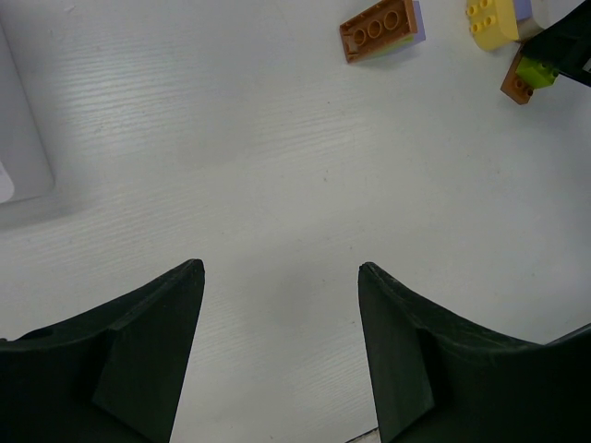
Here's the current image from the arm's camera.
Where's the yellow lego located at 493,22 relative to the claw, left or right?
right
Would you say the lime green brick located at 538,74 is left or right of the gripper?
right
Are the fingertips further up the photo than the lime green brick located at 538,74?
no
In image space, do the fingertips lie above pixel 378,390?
yes
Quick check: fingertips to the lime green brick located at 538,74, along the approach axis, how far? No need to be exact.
10 inches
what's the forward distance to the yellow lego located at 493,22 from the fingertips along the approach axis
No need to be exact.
10 inches
